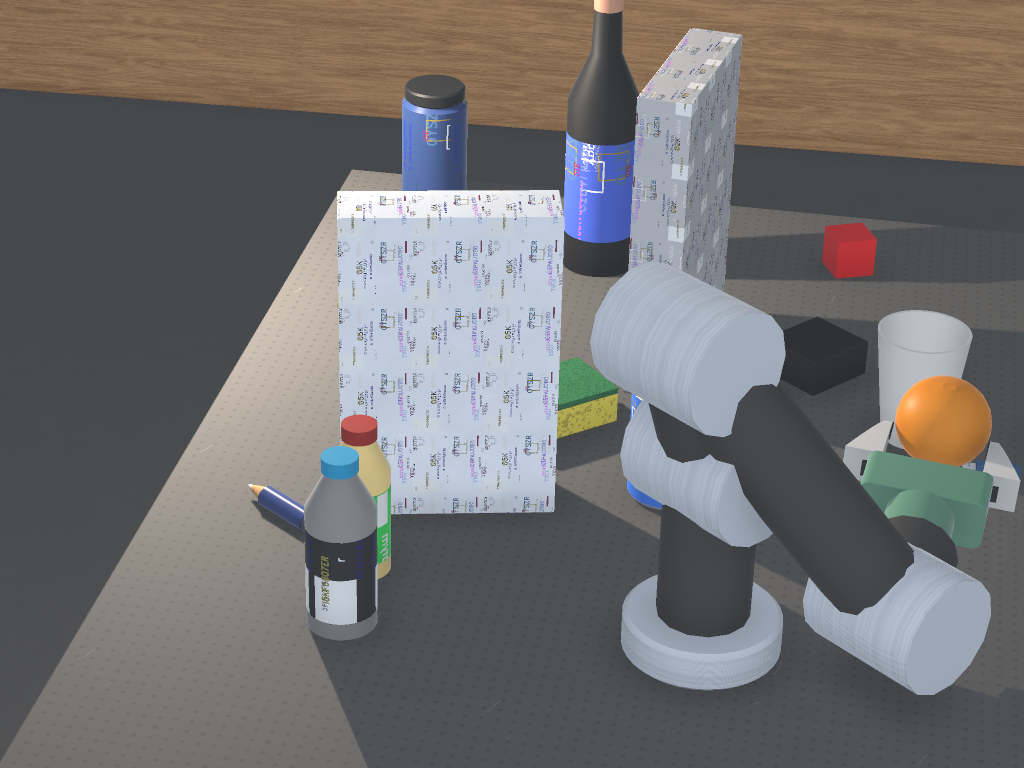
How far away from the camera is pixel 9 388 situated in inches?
153.64

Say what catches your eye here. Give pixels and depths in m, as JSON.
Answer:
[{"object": "box", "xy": [454, 342], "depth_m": 2.033}]

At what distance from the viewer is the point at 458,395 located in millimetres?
2058

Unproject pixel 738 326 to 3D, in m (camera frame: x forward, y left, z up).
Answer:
(1.731, -0.163, 0.041)

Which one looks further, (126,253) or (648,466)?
(126,253)

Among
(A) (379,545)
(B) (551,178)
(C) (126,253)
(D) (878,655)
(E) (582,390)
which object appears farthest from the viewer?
(B) (551,178)

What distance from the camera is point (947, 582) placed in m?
1.820

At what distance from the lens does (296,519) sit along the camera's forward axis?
2078mm

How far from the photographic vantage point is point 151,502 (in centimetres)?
360.8

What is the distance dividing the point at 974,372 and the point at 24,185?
264.8 cm

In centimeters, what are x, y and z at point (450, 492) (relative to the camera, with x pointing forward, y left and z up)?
(210.5, 5.4, -9.5)

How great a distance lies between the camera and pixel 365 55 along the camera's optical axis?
4.860 m

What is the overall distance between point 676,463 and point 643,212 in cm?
44.9

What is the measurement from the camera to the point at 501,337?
2.033 meters

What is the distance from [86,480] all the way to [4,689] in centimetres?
53.4

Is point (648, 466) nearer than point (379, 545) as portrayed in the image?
Yes

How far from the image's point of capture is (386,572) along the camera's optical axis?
2.030 meters

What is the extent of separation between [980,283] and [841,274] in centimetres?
14.7
